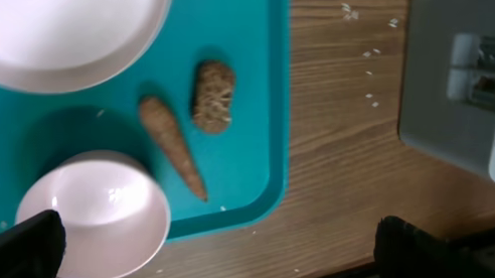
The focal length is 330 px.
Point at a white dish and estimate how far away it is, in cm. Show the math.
Location: (107, 198)
Edge pixels: (60, 166), (136, 270)
Apparent span = sqrt((136 - 60)^2 + (270 - 166)^2) = 129 px
Real span ≈ 11.7 cm
Distance from the camera = focal length * real span / apparent span = 330 * 11.7 / 129 = 29.9 cm
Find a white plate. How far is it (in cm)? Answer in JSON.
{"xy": [37, 4], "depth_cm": 24.9}
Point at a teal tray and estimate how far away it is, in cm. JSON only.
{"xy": [2, 133], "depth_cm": 27.4}
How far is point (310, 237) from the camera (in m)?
0.39
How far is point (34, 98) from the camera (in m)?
0.27
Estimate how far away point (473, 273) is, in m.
0.06
